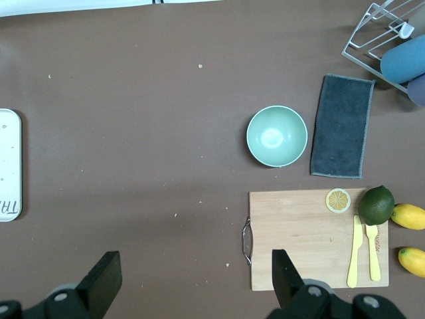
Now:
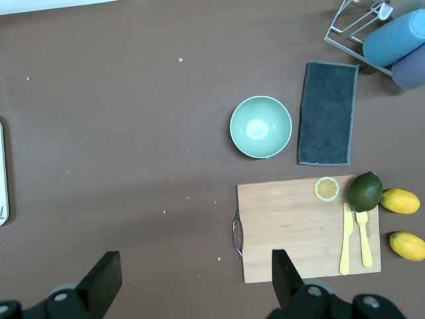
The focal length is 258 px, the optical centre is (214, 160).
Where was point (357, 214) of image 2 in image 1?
[367, 227]
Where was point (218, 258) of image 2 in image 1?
[227, 264]
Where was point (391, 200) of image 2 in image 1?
[402, 215]
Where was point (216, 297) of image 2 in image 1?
[223, 303]
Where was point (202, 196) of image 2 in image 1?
[214, 201]
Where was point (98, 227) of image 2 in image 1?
[109, 227]
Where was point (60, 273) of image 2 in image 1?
[68, 271]
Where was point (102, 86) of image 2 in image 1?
[122, 87]
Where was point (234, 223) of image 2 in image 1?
[244, 230]
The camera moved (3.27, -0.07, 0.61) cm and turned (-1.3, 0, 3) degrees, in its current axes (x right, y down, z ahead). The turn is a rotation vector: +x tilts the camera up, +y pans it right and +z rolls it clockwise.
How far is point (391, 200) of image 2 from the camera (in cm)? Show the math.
Match in image 1: (402, 215)
Lens distortion: small
With the camera's turn undone = (402, 215) rotated by (1.3, 0, -3) degrees = (404, 199)
Disparity in x = 404 - 391 = 13 px
Pixels from centre = 404 - 214 = 190 px
Depth = (focal length × move right - pixels from centre × move ahead) / disparity = (258 × 3.27 - 190 × 0.61) / 13 = (843.66 - 115.9) / 13 = 727.76 / 13 = 56.0 cm
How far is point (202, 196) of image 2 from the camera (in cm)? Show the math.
Match in image 1: (214, 201)
Lens distortion: small
With the camera's turn undone = (214, 201) rotated by (1.3, 0, -3) degrees = (216, 195)
Disparity in x = 216 - 202 = 14 px
Pixels from centre = 216 - 214 = 2 px
Depth = (focal length × move right - pixels from centre × move ahead) / disparity = (258 × 3.27 - 2 × 0.61) / 14 = (843.66 - 1.22) / 14 = 842.44 / 14 = 60.2 cm
